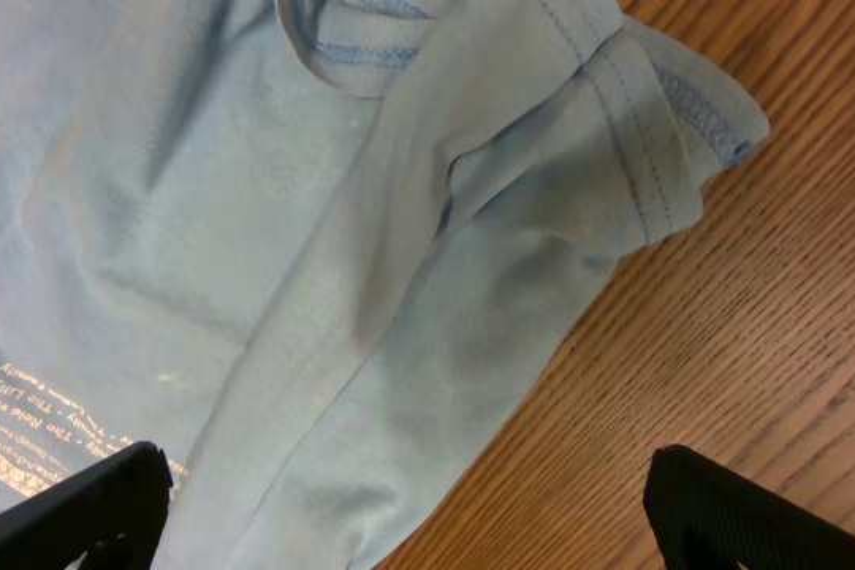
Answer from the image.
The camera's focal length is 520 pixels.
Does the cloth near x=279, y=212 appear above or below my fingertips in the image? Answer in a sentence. In the image, the cloth near x=279, y=212 is above the fingertips.
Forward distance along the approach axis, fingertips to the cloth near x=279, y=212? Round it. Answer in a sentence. The fingertips would draw even with the cloth near x=279, y=212 after a forward move of 11 cm.
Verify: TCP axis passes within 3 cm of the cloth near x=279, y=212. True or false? False
